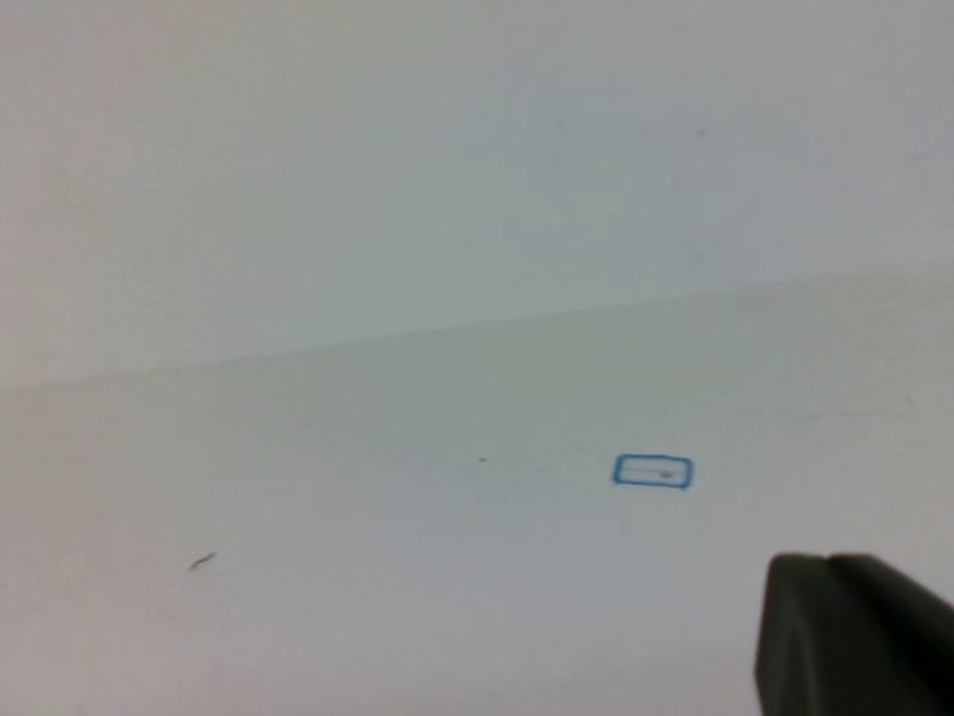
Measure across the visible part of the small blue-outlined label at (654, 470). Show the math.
True span ≈ 3.6 cm
Edges: (616, 467), (692, 473)
Span in the image = sqrt((692 - 616)^2 + (473 - 467)^2) = 76 px
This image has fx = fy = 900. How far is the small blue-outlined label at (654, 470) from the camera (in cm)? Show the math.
Distance from the camera = focal length * true span / span in the image = 900 * 3.6 / 76 = 42.6 cm
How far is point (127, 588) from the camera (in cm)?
43.1
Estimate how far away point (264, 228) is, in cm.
53.3
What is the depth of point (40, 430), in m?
0.546
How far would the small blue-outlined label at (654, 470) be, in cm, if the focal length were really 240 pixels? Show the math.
Distance from the camera = focal length * true span / span in the image = 240 * 3.6 / 76 = 11.4 cm
